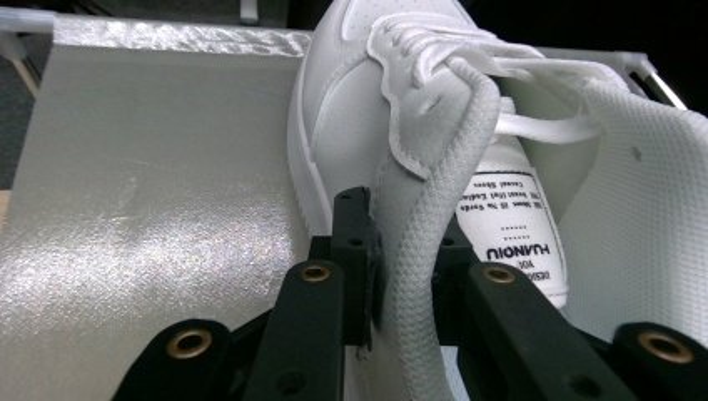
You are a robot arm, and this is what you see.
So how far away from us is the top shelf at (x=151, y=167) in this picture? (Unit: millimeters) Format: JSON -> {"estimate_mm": 162}
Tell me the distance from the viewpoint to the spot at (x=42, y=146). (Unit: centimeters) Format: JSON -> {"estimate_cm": 15.7}
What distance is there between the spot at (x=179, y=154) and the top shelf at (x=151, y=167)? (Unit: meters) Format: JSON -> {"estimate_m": 0.014}
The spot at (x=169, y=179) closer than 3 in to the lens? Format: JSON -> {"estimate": false}
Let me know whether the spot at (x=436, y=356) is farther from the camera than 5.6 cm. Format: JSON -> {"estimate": true}
